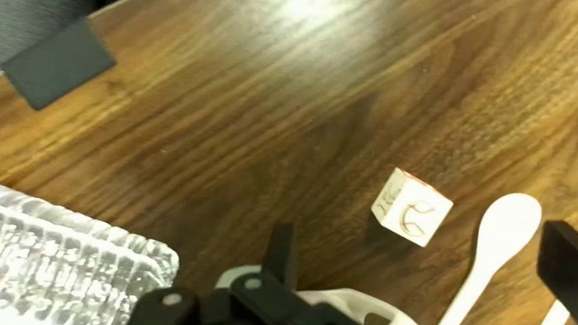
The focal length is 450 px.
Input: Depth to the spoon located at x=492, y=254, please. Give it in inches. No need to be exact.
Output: Around 12 in.
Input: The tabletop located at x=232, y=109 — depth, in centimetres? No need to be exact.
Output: Around 25 cm.
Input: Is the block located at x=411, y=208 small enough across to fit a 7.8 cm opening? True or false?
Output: True.
